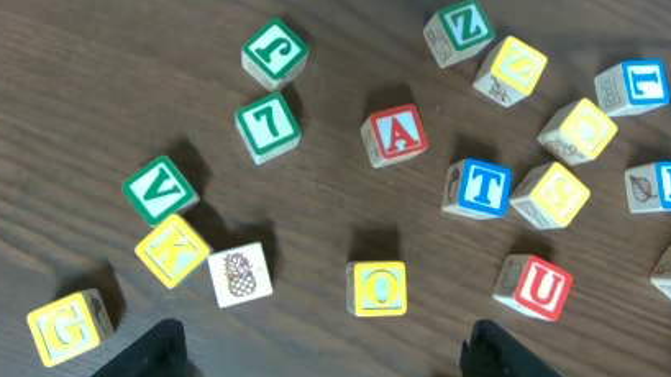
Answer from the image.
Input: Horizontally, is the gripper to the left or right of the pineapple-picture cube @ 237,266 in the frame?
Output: right
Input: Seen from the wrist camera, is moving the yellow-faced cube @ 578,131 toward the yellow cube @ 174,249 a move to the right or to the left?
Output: left
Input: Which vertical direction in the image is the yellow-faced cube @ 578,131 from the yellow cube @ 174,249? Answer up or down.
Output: up
